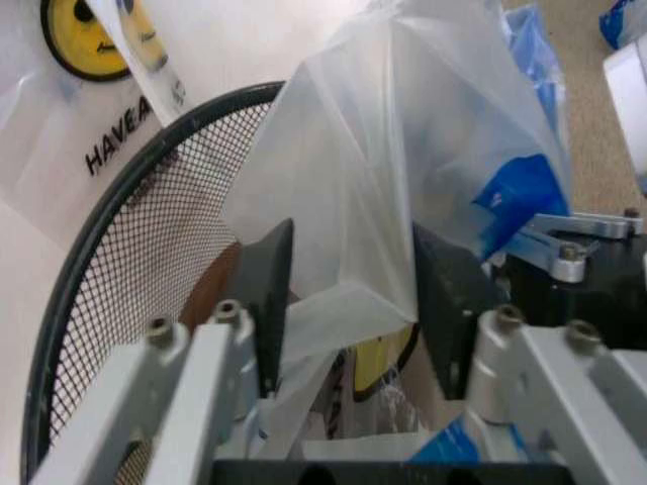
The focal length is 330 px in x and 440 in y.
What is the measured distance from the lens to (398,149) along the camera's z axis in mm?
127

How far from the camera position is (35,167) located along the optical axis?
28.7 centimetres

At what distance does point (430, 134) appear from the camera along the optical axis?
0.14 meters

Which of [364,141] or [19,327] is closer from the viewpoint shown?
[364,141]

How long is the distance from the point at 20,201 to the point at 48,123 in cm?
5.7

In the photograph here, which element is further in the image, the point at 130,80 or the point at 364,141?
the point at 130,80

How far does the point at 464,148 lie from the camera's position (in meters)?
0.14

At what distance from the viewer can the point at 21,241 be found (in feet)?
1.01

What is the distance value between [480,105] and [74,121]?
33.6 cm

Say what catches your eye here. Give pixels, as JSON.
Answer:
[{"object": "trash bin", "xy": [112, 263]}, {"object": "translucent garbage bag", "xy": [404, 182]}]

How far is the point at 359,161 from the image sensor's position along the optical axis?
0.436ft

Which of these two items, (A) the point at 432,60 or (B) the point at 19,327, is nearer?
(A) the point at 432,60

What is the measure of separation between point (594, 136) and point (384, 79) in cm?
71.4

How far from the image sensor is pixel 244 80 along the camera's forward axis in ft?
1.39

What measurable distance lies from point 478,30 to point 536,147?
4.4 centimetres

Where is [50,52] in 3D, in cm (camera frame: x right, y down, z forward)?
(-22.1, -12.1, 27.1)

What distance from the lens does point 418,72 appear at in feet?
0.42

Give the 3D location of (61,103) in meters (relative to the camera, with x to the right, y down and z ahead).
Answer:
(-0.226, -0.094, 0.287)
